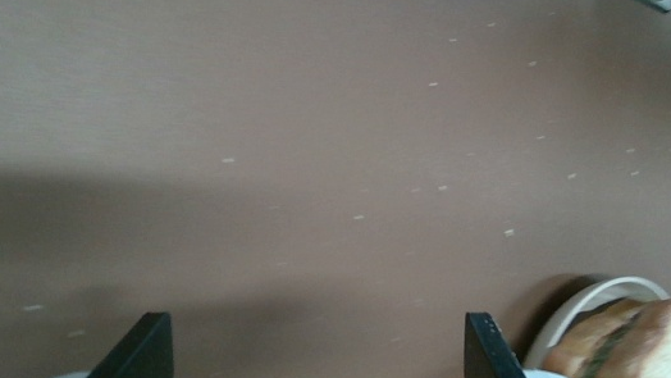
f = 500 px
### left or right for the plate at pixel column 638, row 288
right

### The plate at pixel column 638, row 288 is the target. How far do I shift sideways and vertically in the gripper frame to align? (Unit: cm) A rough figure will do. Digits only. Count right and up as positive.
(22, -7)

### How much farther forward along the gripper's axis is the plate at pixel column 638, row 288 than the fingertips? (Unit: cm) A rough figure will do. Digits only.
19

